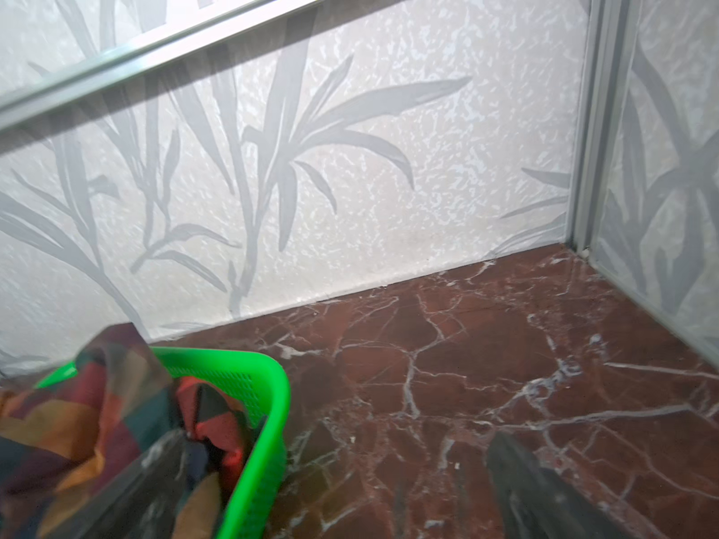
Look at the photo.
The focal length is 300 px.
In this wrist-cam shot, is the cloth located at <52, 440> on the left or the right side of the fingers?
left

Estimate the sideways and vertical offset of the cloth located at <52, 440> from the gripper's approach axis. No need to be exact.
22 cm left, then 13 cm down

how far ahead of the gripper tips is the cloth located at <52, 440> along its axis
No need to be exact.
approx. 10 cm

